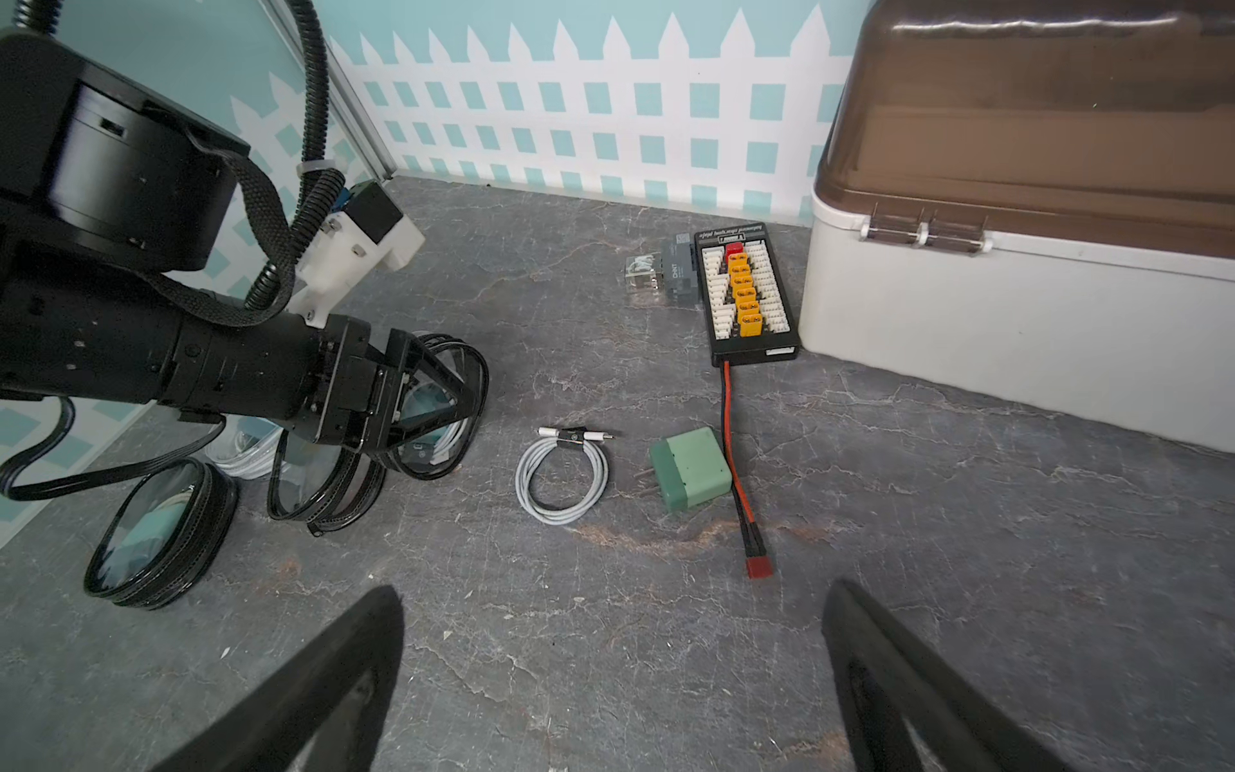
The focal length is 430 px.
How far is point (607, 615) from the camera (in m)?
0.27
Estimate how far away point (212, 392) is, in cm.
21.0
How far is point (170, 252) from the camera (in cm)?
17.7
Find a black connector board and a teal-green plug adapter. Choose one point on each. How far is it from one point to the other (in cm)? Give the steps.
Black connector board: at (746, 294), depth ≈ 36.1 cm
Teal-green plug adapter: at (688, 469), depth ≈ 28.6 cm
Offset across the image ≈ 13.6 cm
Depth offset = 36.1 - 28.6 = 7.5 cm
Distance = √(offset across the image² + depth offset²) = √(13.6² + 7.5²) = 15.5 cm
